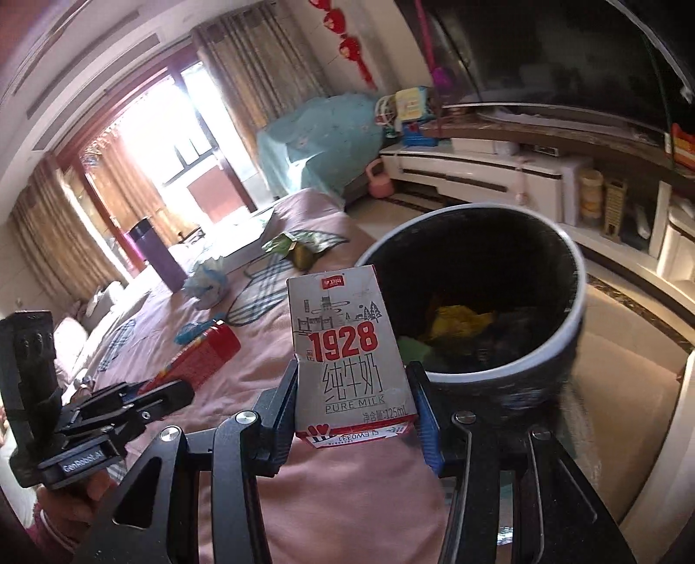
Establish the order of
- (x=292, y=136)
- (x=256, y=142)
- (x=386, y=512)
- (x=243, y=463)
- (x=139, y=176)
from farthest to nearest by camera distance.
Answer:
(x=139, y=176)
(x=256, y=142)
(x=292, y=136)
(x=386, y=512)
(x=243, y=463)

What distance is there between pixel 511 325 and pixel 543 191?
777 millimetres

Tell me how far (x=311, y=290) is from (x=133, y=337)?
0.620 meters

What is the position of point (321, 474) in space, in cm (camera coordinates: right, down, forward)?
(-2.0, 11.1, 14.1)

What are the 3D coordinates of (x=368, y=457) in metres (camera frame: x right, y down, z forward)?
(0.009, 0.096, 0.141)

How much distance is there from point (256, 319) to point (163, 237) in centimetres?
386.3

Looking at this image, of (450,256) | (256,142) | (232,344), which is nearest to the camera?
(232,344)

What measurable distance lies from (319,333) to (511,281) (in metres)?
0.238

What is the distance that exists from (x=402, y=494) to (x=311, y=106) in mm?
2252

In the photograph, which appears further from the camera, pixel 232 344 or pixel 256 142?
pixel 256 142

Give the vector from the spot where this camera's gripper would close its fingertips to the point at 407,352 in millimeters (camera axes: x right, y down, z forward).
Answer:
(45, 9, 89)

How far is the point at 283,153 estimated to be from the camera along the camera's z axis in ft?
5.453

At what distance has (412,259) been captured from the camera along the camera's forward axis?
0.283m

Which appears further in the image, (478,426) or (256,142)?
(256,142)

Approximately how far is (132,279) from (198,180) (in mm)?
1729

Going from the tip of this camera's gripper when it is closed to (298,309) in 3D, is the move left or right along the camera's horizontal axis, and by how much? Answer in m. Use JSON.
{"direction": "left", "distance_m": 0.027}

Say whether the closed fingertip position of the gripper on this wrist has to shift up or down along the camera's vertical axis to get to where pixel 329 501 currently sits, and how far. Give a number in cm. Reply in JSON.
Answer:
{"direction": "down", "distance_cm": 8.6}

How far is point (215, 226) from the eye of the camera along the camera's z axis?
129.88 inches

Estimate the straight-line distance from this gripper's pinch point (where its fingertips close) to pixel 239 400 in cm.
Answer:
15.2

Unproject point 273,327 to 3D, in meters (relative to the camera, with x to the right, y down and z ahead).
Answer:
(-0.086, 0.032, 0.281)

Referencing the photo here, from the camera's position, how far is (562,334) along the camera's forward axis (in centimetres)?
11.8

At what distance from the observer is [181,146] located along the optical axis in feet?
8.702

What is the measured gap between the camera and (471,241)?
0.877 feet

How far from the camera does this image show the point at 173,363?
0.148 meters

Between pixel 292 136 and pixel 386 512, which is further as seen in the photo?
pixel 292 136

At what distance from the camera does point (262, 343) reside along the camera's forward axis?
270mm

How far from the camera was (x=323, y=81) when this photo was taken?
6.278 ft
